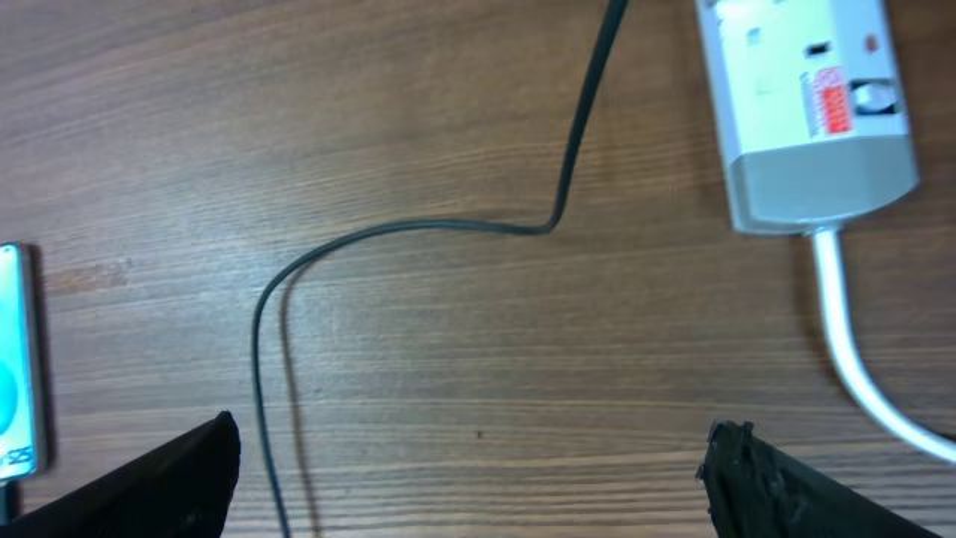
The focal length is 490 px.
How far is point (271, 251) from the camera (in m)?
0.273
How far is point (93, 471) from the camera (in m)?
0.282
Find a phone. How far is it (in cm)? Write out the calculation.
Location: (32, 426)
Edge pixels: (23, 245), (23, 475)
Size in the image = 475 - 245 = 230 px
Physical size ~ 14.1 cm
Depth = focal length * physical size / size in the image = 490 * 14.1 / 230 = 30.0 cm
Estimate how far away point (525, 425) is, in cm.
23.2
